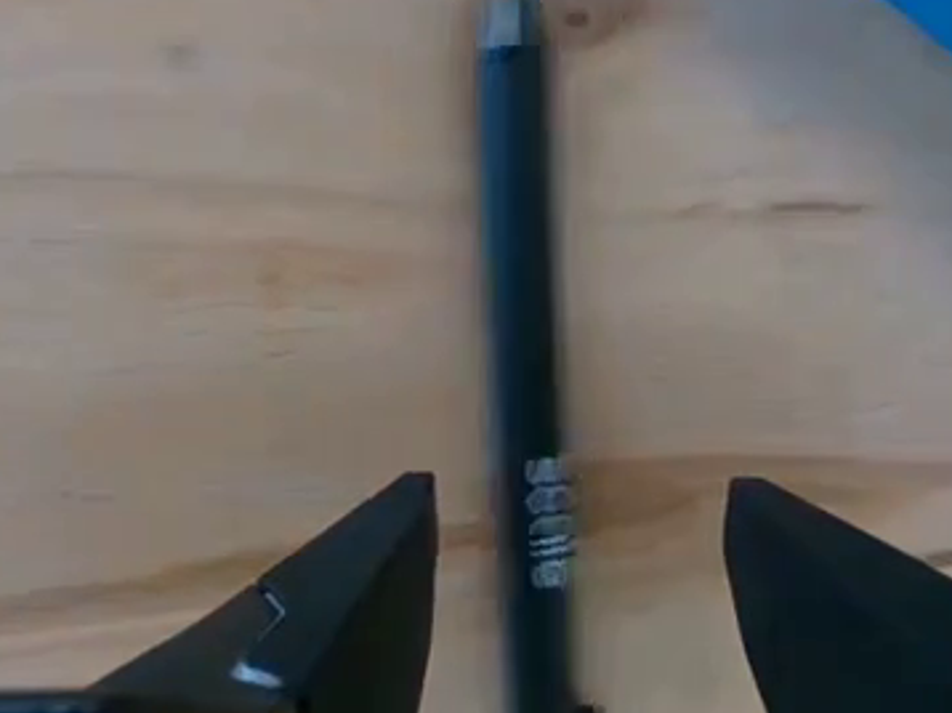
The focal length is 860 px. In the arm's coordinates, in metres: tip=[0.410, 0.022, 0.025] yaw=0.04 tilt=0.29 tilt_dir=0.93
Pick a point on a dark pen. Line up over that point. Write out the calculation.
Dark pen: pixel (519, 331)
Where the gripper would land: (558, 484)
Offset right in the image ≈ -0.005 m
Offset up in the image ≈ 0.022 m
Image right, in the arm's axes = (cos(yaw), sin(yaw)) = (cos(0.04), sin(0.04)) = (0.999, 0.040)
Image up, in the arm's axes = (-sin(yaw), cos(yaw)) = (-0.040, 0.999)
Move = offset right × image right + offset up × image up = -0.005 × (0.999, 0.040) + 0.022 × (-0.040, 0.999) = (-0.006, 0.022) m
New position = tip + move = (0.410, 0.022) + (-0.006, 0.022) = (0.404, 0.044) m
Length of the move = √((-0.006)² + 0.022²) = 0.023 m
Already lined up (within 0.02 m)? 0.023 ≥ 0.02, so no
